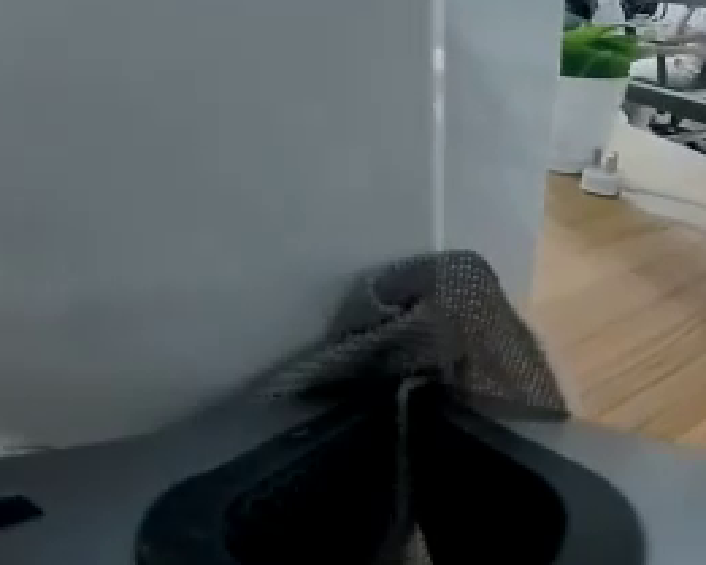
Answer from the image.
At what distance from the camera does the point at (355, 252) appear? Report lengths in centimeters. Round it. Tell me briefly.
Close to 11 centimeters.

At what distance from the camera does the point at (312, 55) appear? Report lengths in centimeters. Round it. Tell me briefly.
Close to 8 centimeters.

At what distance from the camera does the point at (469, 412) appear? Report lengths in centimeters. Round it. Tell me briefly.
Close to 9 centimeters.

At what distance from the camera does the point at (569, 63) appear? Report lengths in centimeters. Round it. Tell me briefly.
Close to 28 centimeters.

